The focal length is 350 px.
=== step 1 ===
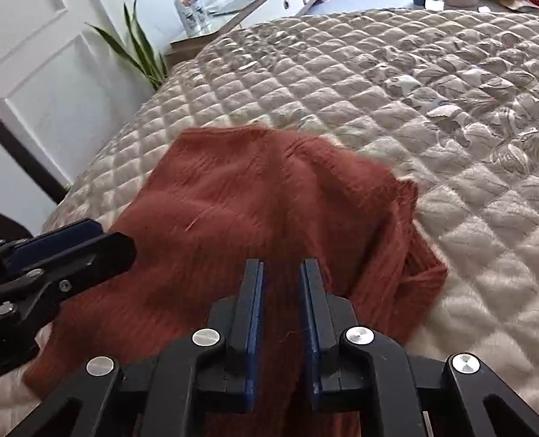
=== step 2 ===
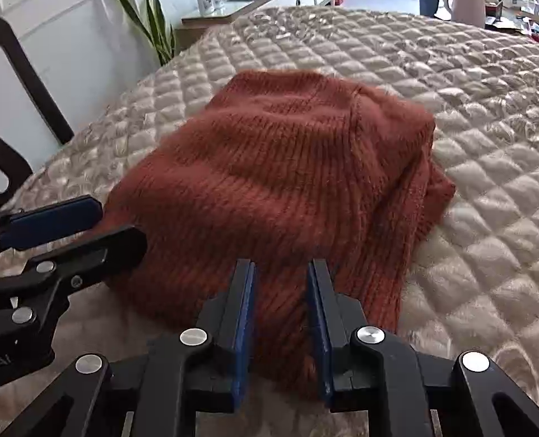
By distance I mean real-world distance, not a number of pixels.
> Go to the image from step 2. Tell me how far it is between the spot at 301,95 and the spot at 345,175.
108 millimeters
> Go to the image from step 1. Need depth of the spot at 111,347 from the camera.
129 millimeters
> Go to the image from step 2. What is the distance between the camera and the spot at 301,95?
237 millimeters
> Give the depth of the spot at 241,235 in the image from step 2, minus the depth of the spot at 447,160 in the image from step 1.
-51 millimeters
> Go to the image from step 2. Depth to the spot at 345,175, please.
155 millimeters
